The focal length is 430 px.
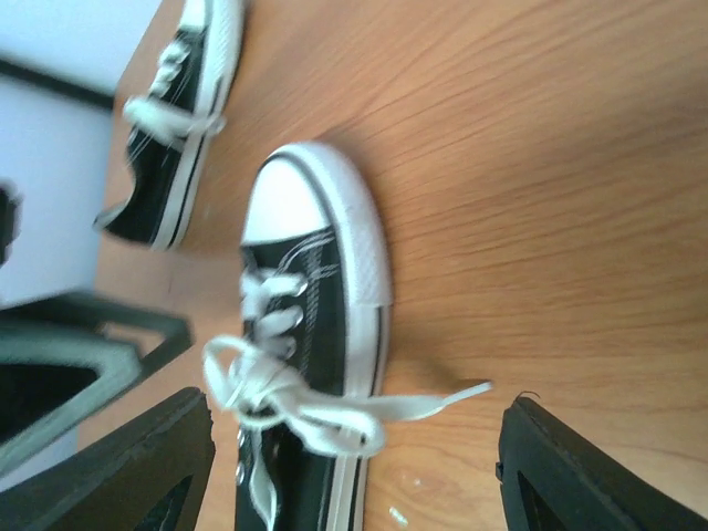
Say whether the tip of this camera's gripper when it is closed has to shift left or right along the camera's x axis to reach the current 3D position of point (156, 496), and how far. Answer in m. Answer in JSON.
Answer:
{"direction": "left", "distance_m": 0.035}

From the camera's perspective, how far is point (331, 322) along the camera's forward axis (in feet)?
0.633

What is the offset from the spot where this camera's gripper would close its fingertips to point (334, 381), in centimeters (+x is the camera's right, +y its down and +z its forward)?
(-1.0, 1.6, 9.2)

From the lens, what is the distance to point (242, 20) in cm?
38.1

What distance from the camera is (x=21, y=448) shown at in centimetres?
16.9

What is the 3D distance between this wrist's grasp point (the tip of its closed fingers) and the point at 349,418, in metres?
0.066

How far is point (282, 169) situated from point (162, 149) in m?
0.213

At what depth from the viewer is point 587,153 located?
146mm

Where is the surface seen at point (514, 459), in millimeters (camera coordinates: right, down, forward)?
(32, 39, 86)

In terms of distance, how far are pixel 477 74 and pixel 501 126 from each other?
30 millimetres

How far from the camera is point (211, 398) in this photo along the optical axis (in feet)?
1.071

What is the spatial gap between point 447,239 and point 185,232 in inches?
11.98

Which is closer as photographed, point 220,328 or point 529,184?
point 529,184

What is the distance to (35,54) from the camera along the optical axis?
2.295 feet

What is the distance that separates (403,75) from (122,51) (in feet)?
2.222

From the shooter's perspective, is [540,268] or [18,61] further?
[18,61]

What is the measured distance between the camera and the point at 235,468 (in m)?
0.288

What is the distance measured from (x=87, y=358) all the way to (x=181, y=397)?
0.360ft

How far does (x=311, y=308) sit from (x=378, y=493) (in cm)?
8.9

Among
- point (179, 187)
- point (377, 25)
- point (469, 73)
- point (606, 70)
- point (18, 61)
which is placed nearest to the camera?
point (606, 70)

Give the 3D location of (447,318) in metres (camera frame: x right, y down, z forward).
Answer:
(0.038, 0.022, 0.179)

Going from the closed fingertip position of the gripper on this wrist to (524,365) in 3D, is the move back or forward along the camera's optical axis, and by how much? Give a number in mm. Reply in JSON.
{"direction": "forward", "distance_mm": 57}

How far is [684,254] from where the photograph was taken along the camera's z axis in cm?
12.2

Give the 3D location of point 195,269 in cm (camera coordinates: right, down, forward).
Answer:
(-14.1, 0.4, 38.2)

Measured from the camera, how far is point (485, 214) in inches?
6.80

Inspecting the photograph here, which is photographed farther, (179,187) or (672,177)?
(179,187)

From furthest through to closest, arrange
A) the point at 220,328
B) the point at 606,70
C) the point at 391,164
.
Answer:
the point at 220,328 > the point at 391,164 > the point at 606,70
